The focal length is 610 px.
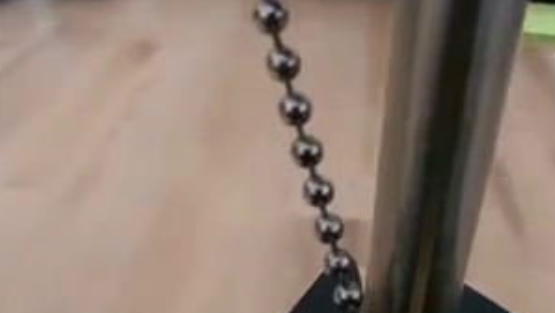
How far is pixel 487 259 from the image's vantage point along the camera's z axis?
234mm

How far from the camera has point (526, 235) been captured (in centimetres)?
24.6

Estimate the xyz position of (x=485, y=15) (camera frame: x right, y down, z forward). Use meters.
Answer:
(0.018, -0.012, 0.052)

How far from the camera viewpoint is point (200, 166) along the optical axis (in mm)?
281

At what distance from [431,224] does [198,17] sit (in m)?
0.382

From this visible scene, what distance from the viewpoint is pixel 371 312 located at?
2.83 inches

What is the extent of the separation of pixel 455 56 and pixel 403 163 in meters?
0.013

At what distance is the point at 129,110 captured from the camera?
316 millimetres

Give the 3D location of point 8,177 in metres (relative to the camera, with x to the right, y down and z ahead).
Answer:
(-0.114, 0.010, 0.268)

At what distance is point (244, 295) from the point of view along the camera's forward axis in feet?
0.712

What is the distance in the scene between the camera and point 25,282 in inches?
8.64

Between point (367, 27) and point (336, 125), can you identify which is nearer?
point (336, 125)

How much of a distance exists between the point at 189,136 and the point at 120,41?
0.115m

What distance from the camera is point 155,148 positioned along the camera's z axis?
0.291m

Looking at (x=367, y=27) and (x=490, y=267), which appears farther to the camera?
(x=367, y=27)

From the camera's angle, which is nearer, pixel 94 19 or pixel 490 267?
pixel 490 267

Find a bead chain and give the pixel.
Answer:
(306, 151)

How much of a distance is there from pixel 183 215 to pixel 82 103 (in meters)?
0.105
